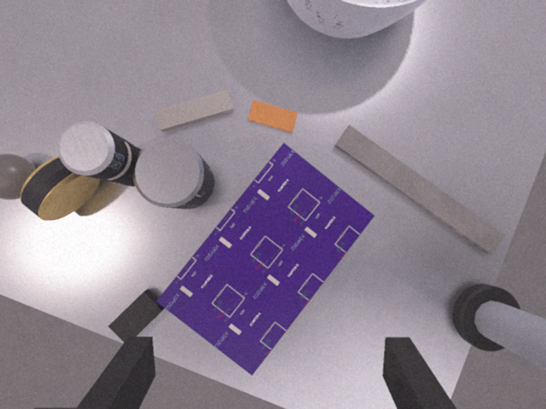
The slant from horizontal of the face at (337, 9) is 82°.
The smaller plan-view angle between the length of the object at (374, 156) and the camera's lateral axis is 35°.
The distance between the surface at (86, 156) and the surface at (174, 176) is 8.3 cm.
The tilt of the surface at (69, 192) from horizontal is 90°.
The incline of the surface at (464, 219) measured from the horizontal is 0°.
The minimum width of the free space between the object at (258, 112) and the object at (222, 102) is 2.2 cm.
